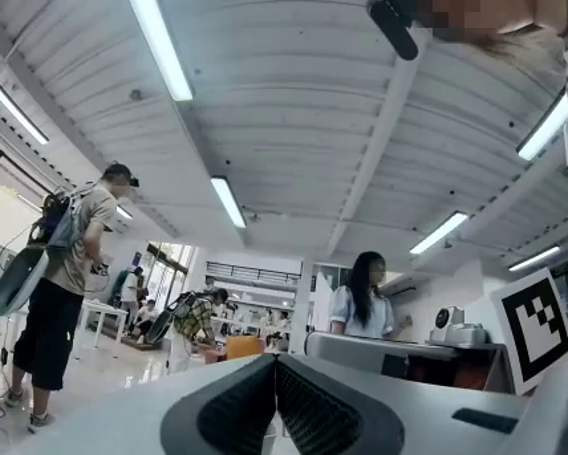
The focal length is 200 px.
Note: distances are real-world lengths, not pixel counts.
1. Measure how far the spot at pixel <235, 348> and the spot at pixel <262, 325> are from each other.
Approximately 1.70 m
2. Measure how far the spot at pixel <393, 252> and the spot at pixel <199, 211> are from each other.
Approximately 4.22 m
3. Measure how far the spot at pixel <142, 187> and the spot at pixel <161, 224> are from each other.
Approximately 1.25 m
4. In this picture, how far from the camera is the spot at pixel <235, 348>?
Approximately 1.87 m
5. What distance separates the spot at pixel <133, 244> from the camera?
Approximately 4.79 m
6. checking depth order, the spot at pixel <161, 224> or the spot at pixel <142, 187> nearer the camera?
The spot at pixel <142, 187>
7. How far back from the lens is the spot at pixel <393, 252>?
Approximately 4.18 m
